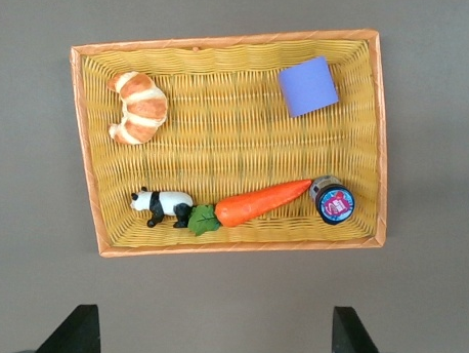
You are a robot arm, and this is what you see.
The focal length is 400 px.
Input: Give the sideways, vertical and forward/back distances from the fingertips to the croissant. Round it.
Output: Move the gripper 5 inches to the left, 5 inches up and 15 inches forward.
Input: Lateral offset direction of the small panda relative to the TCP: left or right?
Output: That's left.
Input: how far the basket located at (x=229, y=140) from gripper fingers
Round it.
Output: Distance is 17 inches.
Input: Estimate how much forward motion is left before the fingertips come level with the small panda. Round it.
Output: Still 16 inches.
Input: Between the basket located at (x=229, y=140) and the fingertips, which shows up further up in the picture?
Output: The basket located at (x=229, y=140) is further up in the picture.
